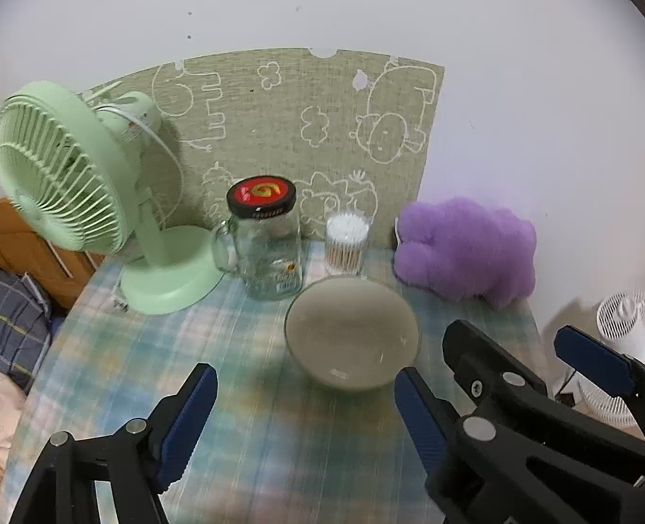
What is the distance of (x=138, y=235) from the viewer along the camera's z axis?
324mm

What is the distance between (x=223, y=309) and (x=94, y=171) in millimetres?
232

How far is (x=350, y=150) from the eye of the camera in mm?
353

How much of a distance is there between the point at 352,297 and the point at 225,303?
164 millimetres

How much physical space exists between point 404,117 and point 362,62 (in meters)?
0.084

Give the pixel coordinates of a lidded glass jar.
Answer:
[266, 240]

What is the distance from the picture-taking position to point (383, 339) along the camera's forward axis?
0.927 ft

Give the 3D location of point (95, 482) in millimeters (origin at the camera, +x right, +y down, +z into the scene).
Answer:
(-237, 225, 165)

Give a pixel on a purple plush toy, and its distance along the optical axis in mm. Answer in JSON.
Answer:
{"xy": [467, 249], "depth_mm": 333}

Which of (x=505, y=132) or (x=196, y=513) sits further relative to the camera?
(x=505, y=132)

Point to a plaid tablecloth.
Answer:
(207, 433)

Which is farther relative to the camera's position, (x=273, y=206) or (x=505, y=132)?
(x=505, y=132)

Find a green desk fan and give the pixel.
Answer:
(65, 182)

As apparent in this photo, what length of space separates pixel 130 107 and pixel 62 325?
32.8cm

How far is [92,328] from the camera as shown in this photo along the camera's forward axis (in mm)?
304

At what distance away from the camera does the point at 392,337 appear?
0.276 metres

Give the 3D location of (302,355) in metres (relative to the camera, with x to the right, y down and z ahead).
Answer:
(-0.016, 0.079, 0.237)

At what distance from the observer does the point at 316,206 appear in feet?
1.364

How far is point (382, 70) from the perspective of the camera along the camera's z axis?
0.276 m

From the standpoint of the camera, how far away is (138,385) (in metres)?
0.260

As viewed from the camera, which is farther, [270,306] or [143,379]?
[270,306]
